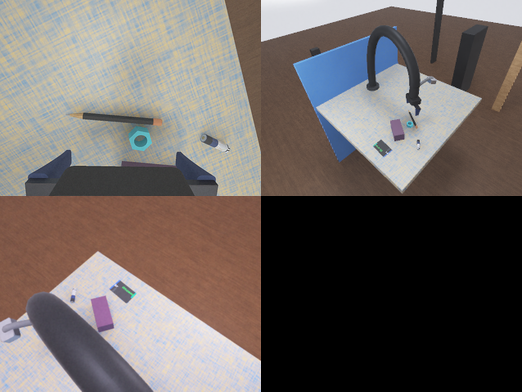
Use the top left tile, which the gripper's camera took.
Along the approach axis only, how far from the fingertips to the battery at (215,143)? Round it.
9 cm.

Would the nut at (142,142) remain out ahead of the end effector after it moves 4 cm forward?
Yes.

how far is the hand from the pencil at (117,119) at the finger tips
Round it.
8 cm.

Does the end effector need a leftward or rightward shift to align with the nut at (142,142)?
Right.

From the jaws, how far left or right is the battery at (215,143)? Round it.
Right: 15 cm.

